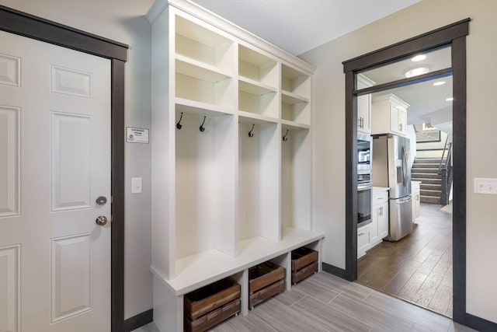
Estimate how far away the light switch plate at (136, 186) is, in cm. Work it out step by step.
Edge pixels: (136, 177), (136, 193)
Real span ≈ 13.3 cm
Span in the image = 193 - 177 = 16 px
Focal length ≈ 230 px
Depth = focal length * real span / span in the image = 230 * 13.3 / 16 = 191.2 cm
